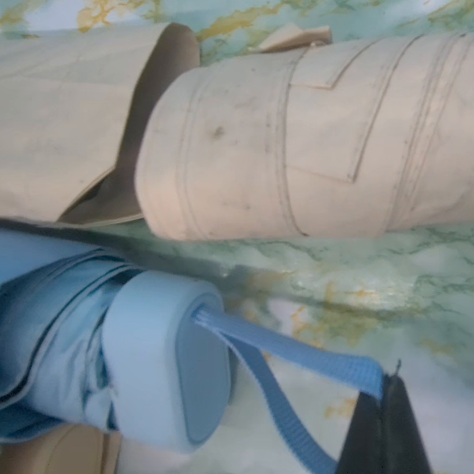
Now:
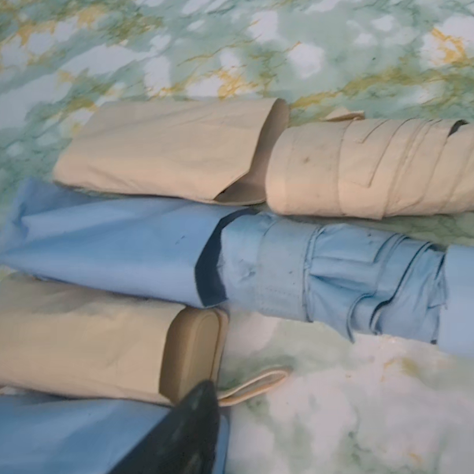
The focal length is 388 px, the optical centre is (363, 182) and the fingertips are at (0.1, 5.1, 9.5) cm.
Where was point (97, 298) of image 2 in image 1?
out of view
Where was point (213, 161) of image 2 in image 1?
[48, 150]
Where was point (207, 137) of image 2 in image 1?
[39, 105]
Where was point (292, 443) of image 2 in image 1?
out of view
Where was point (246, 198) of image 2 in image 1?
[124, 211]
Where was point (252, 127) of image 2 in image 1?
[122, 80]
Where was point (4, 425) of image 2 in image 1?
out of view
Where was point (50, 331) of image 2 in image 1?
out of view
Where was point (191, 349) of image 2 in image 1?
out of view
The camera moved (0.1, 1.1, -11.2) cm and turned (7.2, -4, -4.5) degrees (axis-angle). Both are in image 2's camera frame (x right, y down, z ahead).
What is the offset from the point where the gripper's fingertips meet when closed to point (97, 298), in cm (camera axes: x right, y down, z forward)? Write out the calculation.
Match in image 1: out of view, so can't triangulate
Depth ≈ 22.9 cm
Right of the camera ≈ -15.8 cm
Down from the camera ≈ 6.4 cm
Offset = (right, down, depth) − fingertips = (-15.8, 6.4, 22.9) − (0.1, 5.1, 9.5) = (-15.9, 1.3, 13.4) cm
Between the fingers? no
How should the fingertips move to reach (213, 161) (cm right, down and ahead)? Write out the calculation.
Match in image 1: (48, 150)
Lens distortion: small
Corrected for the turn = (48, 150) rotated by (-7.2, 4, 4.5) degrees = (94, 177)
Shift in x = 94 − 213 = -119 px
Pixels from centre = 94 − 363 = -269 px
Depth = (focal length × move right − pixels from centre × move ahead) ÷ shift = (388 × 0.1 − (-269) × (-11.2)) ÷ (-119) = (38.8 − 3012.8) ÷ (-119) = -2974 ÷ (-119) = 25.0 cm
Right of the camera = (x − centre x) × depth ÷ focal length = (213 − 363) × 25.0 ÷ 388 = -9.7 cm
Down from the camera = (y − centre y) × depth ÷ focal length = (161 − 182) × 25.0 ÷ 388 = -1.4 cm
Offset = (right, down, depth) − fingertips = (-9.7, -1.4, 25.0) − (0.1, 5.1, 9.5) = (-9.8, -6.5, 15.5) cm
Between the fingers? no
